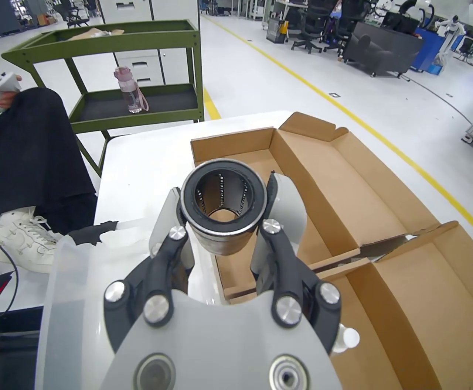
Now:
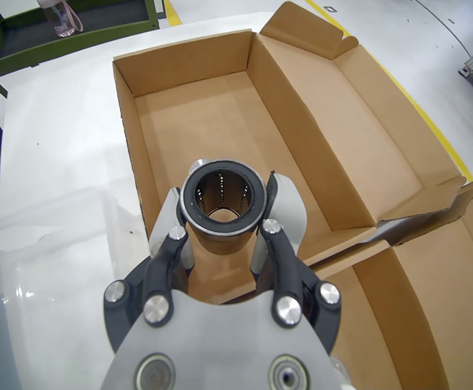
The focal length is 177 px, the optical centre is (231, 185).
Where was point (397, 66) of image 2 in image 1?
[397, 138]
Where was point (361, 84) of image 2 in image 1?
[352, 158]
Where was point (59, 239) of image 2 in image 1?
[137, 249]
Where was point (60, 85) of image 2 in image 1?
[145, 150]
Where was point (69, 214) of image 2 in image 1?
[146, 233]
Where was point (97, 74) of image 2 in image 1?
[171, 145]
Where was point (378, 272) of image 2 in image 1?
[368, 287]
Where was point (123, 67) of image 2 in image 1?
[195, 145]
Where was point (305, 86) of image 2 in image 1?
[308, 161]
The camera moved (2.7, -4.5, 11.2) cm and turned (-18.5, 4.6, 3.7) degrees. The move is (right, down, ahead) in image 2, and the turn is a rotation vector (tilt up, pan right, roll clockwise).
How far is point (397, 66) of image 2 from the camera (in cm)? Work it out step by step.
Same point in image 1: (397, 138)
Lens distortion: too large to triangulate
Depth by eye ≈ 129.2 cm
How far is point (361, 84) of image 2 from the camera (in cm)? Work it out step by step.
Same point in image 1: (352, 158)
Lens distortion: too large to triangulate
Depth by eye ≈ 32.1 cm
